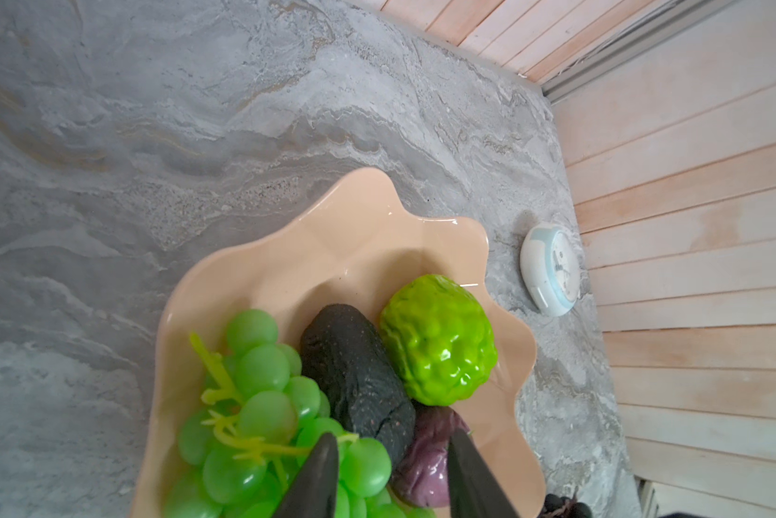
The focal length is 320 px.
**Say which of the fruit bowl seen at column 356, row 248 and the small white clock is closer to the gripper's fingertips.
(A) the fruit bowl (B) the small white clock**
(A) the fruit bowl

**Does the ray from the fingers go within 1 centimetre of the dark avocado seen at column 343, row 351?
(A) Yes (B) No**
(B) No

**How far is the bumpy lime-green ball from the end of the gripper fingers?
(A) 7.8 centimetres (B) 2.0 centimetres (C) 3.9 centimetres**
(A) 7.8 centimetres

